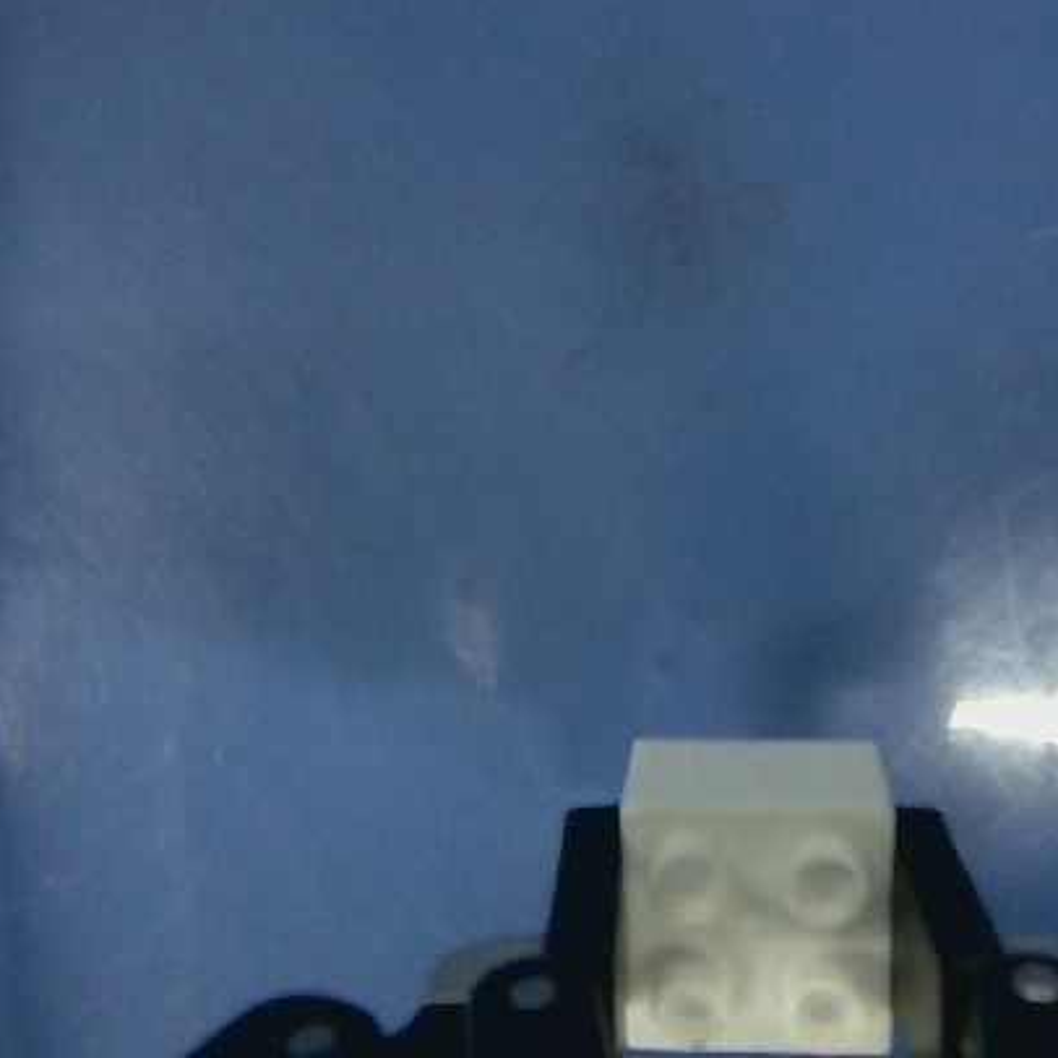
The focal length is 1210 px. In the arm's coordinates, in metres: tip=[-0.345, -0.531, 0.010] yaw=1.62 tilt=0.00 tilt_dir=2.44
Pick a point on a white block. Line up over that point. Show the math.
White block: pixel (757, 892)
Where the gripper would land: (765, 870)
Error right in the image ≈ -0.003 m
Error up in the image ≈ 0.007 m
Image right, in the arm's axes = (cos(yaw), sin(yaw)) = (cos(1.62), sin(1.62)) = (-0.049, 0.999)
Image up, in the arm's axes = (-sin(yaw), cos(yaw)) = (-0.999, -0.049)
Move = error right × image right + error up × image up = -0.003 × (-0.049, 0.999) + 0.007 × (-0.999, -0.049) = (-0.007, -0.003) m
Target = tip + move = (-0.345, -0.531) + (-0.007, -0.003) = (-0.352, -0.534) m
Distance to move = √((-0.007)² + (-0.003)²) = 0.008 m
Lined up before the move (within 0.02 m)? 0.008 < 0.02, so yes
